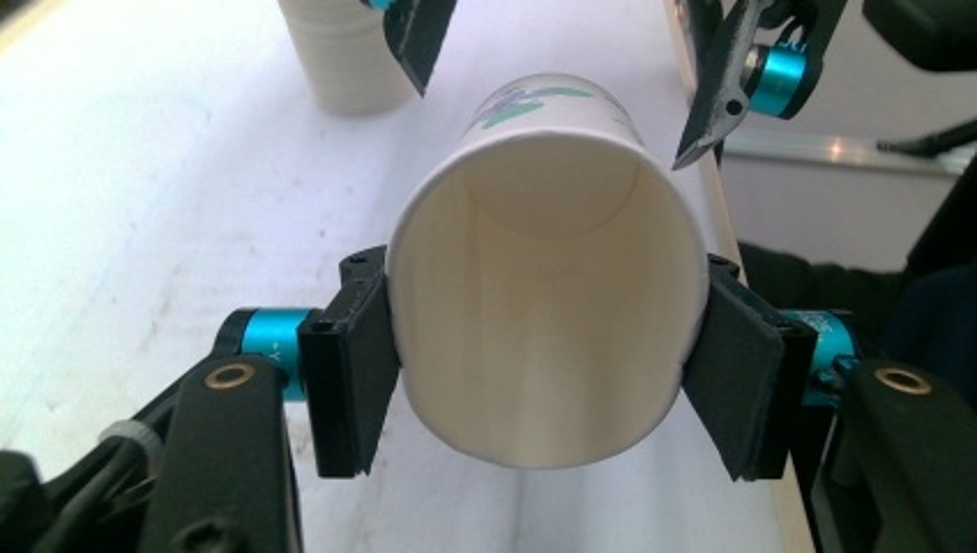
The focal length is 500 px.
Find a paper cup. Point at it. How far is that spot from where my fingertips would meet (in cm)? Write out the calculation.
Where the fingertips would meet: at (531, 309), depth: about 11.4 cm
Paper cup: at (547, 252), depth: about 13.8 cm
Forward = object depth - fingertip depth = 13.8 - 11.4 = 2.4 cm
Right of the fingertips: about 0.6 cm
Down from the fingertips: about -1.4 cm
Total distance = sqrt(forward^2 + right^2 + down^2) = sqrt(2.4^2 + 0.6^2 + (-1.4)^2) = 2.8 cm
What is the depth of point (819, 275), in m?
0.349
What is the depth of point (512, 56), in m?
0.354
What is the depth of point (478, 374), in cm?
10.6
